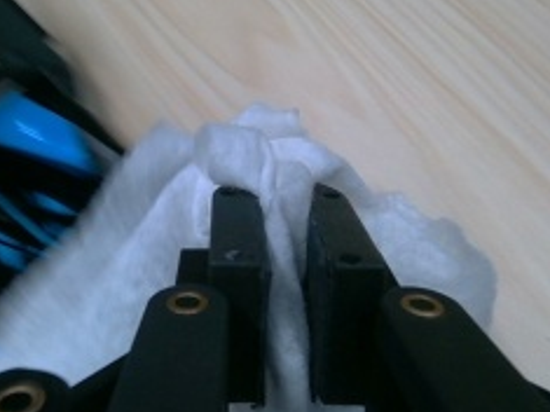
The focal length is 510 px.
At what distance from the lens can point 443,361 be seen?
0.194 ft

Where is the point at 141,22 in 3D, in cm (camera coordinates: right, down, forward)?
(-4.9, -6.8, 18.1)

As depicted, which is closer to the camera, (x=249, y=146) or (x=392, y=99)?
(x=249, y=146)

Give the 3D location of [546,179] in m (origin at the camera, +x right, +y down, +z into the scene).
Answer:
(0.080, -0.008, 0.160)

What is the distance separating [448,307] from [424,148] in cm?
10.1

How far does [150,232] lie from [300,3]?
128 mm

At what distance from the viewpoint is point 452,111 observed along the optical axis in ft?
0.556

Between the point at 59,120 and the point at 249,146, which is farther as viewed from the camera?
the point at 59,120

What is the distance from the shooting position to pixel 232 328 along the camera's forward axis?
7.2 centimetres

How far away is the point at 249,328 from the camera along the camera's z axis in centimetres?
7.3

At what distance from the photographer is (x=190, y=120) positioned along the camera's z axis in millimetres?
163

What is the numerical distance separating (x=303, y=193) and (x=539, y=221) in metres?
0.095

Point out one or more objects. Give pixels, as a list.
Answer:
- bunched white wipe (115, 256)

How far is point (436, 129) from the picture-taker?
166 mm

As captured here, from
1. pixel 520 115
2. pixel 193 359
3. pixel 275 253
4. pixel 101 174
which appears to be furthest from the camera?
pixel 520 115

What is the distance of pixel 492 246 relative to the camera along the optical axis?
15.0 centimetres

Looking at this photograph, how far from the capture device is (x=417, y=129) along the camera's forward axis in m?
0.165

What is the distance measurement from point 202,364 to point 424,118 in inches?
5.21
